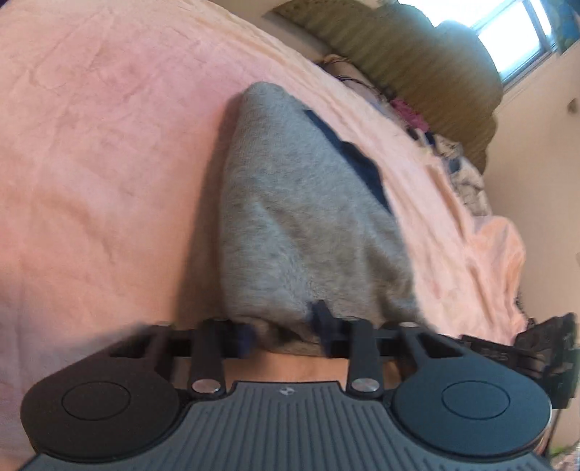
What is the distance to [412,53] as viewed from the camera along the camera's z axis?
1.13 metres

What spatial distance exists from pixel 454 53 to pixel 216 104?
1673 mm

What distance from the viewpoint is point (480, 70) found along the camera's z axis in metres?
1.13

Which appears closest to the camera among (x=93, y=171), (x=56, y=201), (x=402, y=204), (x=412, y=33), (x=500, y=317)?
(x=56, y=201)

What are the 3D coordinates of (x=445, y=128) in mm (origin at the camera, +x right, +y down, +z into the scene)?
(1133, -802, 1561)

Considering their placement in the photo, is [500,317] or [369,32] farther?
[369,32]

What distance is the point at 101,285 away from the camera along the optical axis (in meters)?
0.10

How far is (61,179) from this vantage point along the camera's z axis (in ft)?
0.36

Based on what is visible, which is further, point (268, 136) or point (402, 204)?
point (402, 204)

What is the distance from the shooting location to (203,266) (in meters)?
0.15

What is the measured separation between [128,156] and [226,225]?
0.08 meters

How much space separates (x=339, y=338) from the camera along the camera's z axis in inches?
3.81

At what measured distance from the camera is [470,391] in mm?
48

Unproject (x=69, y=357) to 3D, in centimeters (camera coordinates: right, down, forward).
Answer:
(-9.3, 5.0, 8.0)

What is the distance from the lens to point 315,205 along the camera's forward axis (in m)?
0.18

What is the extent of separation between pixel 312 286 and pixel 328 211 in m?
0.05

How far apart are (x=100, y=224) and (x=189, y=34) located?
33.3 centimetres

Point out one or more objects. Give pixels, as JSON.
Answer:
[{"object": "bright window", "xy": [508, 32]}]
